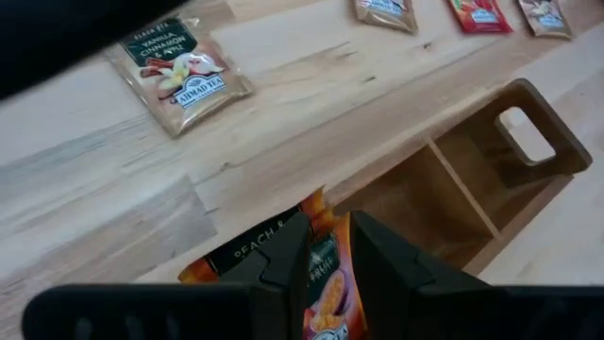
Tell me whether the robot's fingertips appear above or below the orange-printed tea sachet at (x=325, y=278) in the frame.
above
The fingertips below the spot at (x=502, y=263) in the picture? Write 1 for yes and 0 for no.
0
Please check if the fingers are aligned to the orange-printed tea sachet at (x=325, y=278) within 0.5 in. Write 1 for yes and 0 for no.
0
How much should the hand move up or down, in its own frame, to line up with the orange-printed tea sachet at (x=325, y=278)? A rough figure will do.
0.03 m down
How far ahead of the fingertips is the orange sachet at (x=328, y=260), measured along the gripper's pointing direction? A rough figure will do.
0.01 m
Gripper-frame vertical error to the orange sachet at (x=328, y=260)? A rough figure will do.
0.02 m down
